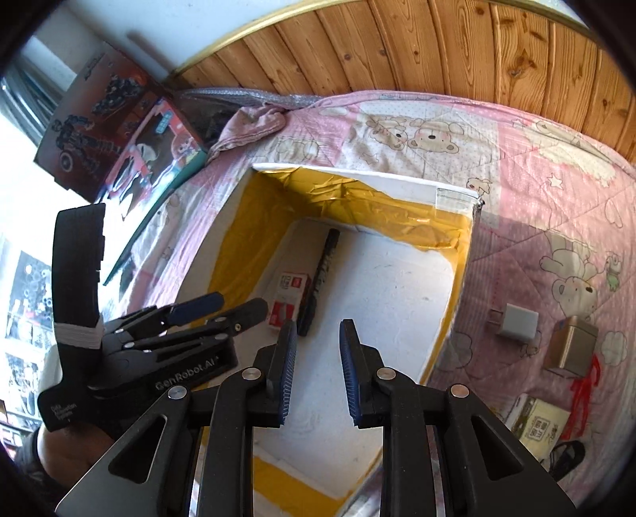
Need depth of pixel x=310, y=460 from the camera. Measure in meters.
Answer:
0.213
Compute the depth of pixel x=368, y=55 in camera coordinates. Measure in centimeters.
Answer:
29.9
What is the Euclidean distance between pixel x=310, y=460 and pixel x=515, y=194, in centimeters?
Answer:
40.7
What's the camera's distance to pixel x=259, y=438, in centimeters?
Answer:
24.4
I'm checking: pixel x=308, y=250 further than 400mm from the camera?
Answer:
No
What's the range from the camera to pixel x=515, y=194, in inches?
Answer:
8.9
